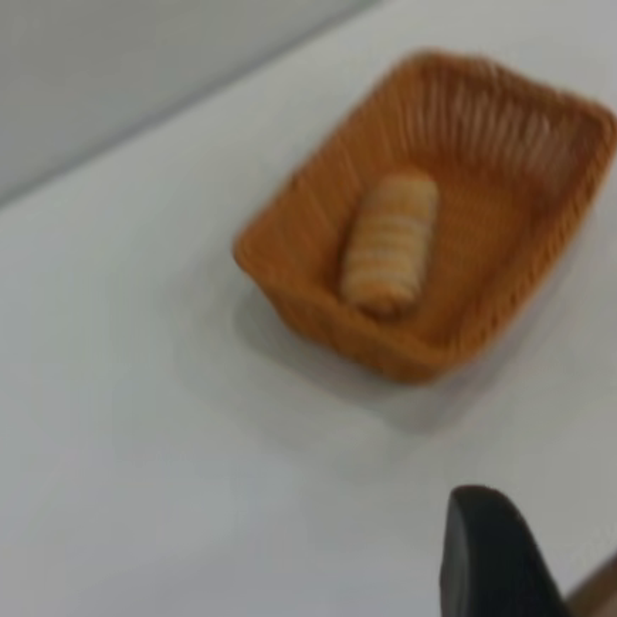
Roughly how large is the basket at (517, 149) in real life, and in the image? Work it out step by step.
Actual span ≈ 27.8 cm
Edge pixels: (317, 342), (547, 87)
Apparent span = √((547 - 317)² + (342 - 87)²) = 343 px
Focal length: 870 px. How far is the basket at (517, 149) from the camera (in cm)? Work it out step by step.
Distance = focal length × actual span / apparent span = 870 × 27.8 / 343 = 70.5 cm
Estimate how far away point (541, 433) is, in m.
0.64
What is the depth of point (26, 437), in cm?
66.8
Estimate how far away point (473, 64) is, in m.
0.73
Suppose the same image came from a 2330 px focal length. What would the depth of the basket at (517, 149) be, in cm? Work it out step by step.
Distance = focal length × actual span / apparent span = 2330 × 27.8 / 343 = 188.8 cm
